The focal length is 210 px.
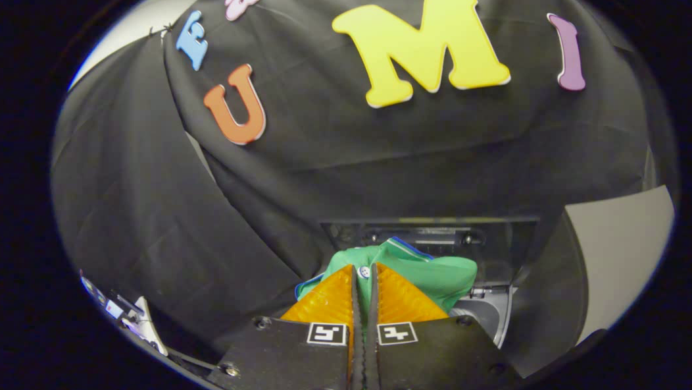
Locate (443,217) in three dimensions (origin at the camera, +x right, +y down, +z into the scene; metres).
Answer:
(0.329, 0.091, 0.670)

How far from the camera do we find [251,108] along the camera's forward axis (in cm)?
60.1

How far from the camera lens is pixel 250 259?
96.5 cm

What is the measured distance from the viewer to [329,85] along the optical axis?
477mm

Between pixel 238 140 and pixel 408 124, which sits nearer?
pixel 408 124

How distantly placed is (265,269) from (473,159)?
111.0 centimetres

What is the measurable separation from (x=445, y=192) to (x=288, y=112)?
55.3cm

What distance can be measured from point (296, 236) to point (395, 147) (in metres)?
0.773

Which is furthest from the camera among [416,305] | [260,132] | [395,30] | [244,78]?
[260,132]

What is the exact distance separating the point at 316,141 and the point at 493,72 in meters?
0.533

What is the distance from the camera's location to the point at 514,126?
0.377 meters

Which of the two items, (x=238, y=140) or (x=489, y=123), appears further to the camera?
(x=238, y=140)

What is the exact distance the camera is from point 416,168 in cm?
57.4

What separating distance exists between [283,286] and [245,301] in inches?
10.92

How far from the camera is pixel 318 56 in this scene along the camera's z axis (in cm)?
42.2

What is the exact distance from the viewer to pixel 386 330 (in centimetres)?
6.4

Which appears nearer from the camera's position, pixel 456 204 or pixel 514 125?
pixel 514 125

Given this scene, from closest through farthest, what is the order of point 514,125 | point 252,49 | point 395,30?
point 395,30, point 514,125, point 252,49

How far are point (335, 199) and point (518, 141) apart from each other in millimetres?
639

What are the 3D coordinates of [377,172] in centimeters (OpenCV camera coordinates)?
(9.3, -7.5, 62.9)

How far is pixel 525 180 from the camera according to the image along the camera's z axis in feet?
1.526

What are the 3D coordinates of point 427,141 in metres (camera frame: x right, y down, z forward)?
(0.208, -0.156, 0.504)

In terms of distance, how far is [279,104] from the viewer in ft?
1.849
